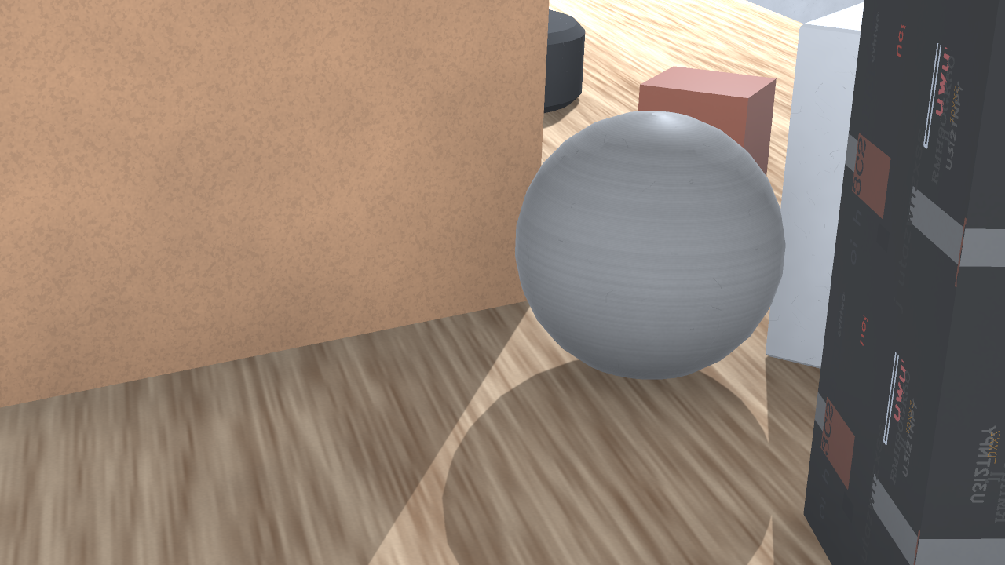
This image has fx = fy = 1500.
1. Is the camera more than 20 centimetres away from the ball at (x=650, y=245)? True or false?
True.
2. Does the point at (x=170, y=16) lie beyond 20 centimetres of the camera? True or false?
True.
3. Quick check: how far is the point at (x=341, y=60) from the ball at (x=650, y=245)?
Roughly 9 centimetres in a straight line.
